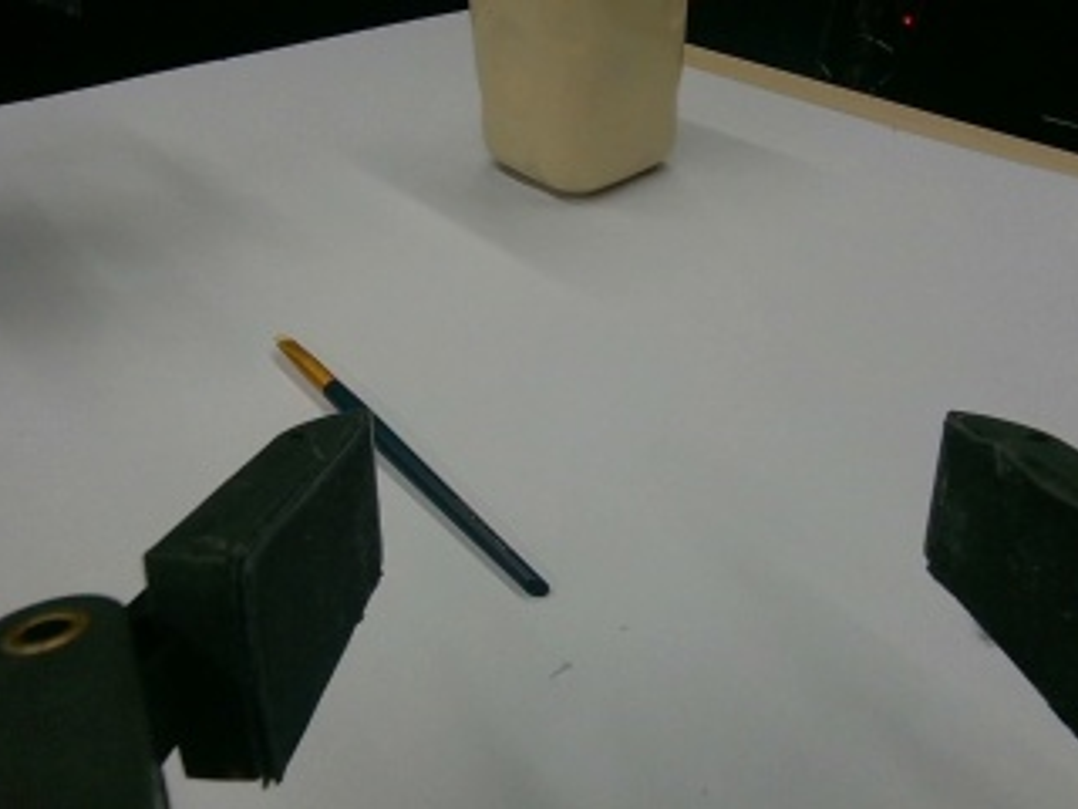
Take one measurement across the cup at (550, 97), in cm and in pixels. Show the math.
Actual size ≈ 9.5 cm
Opposite edges: (483, 97), (675, 97)
Size in the image = 675 − 483 = 192 px
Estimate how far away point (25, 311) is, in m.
0.294
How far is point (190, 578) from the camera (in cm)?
6.4
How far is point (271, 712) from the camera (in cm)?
6.8
